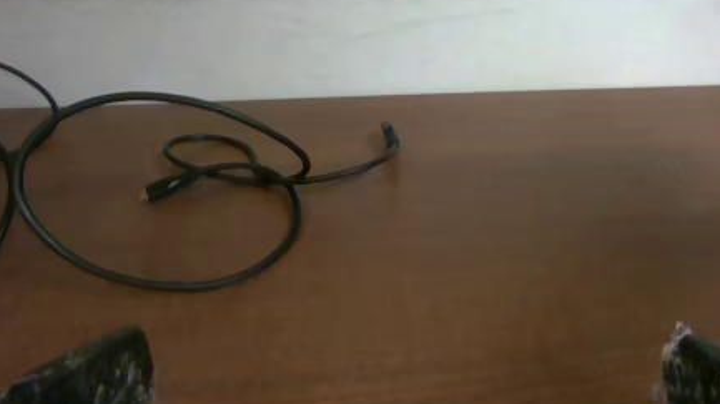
the spot at (x=301, y=187) ↔ the spot at (x=296, y=341) distance (cm)	17.0
further back: the spot at (x=368, y=354) or the spot at (x=399, y=251)	spot at (x=399, y=251)
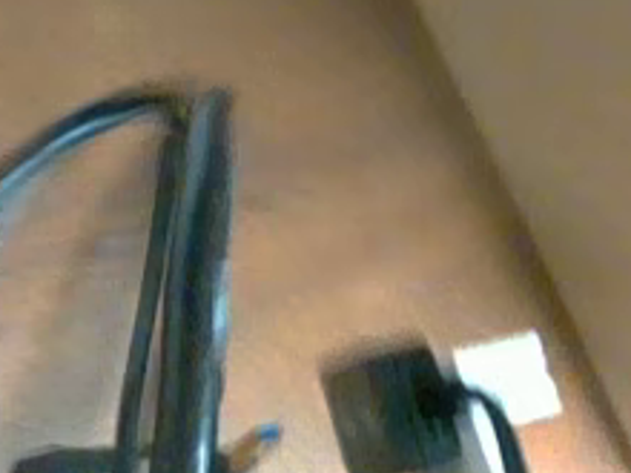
the spot at (x=236, y=136) ↔ the spot at (x=207, y=87) distance (cm)	3.6
further back: the spot at (x=586, y=116) or the spot at (x=460, y=422)	spot at (x=586, y=116)
